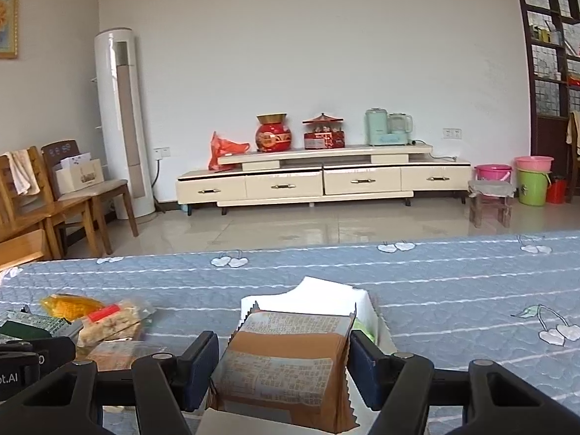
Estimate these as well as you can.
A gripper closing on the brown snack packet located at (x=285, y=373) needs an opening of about 4 centimeters.
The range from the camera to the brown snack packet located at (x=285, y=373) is 11 centimeters.
